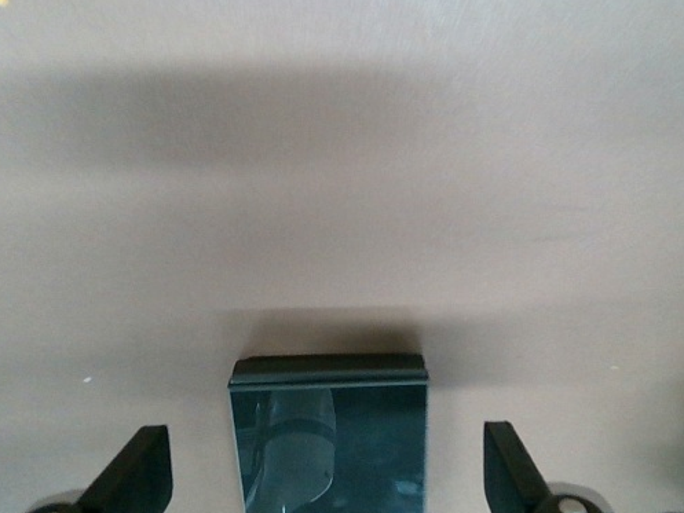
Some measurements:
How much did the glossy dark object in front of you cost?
Can't tell from the photo.
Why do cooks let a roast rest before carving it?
Resting helps the meat hold on to its juices when it's cut.
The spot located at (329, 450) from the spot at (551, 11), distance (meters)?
0.162
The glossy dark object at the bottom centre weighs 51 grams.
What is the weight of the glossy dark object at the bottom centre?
It weighs 51 grams.
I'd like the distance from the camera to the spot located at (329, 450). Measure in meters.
0.193
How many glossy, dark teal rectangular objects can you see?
Just one.
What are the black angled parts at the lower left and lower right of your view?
They look like the fingers of my gripper.
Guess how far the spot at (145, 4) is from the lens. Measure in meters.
0.155
